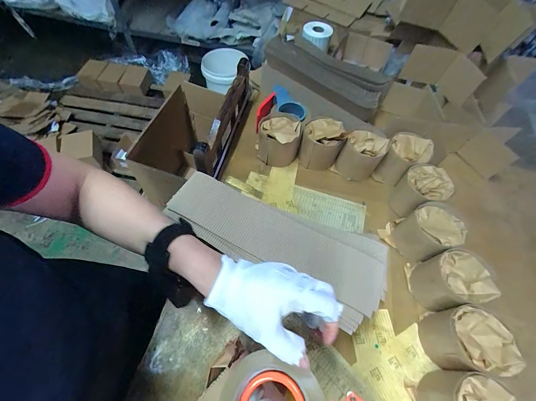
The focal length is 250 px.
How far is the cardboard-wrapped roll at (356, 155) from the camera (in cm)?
62.5
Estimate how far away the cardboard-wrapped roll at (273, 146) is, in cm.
63.9
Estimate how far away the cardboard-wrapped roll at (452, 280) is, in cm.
47.5
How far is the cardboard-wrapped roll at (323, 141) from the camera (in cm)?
63.9
